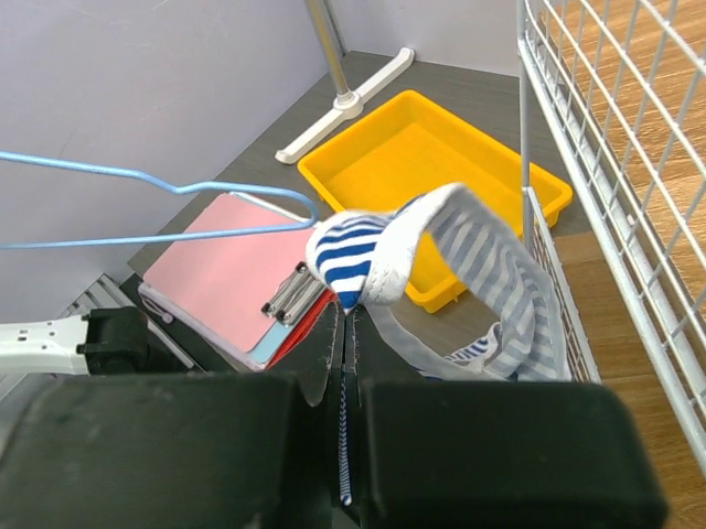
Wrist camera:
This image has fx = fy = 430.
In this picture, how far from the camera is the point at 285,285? That's 635mm.
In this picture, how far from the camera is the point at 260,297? That's 648mm.
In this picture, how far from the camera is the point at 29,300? That's 759mm.
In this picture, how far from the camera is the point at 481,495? That's 30mm.
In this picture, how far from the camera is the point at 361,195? That's 734mm.
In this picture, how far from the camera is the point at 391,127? That's 785mm.
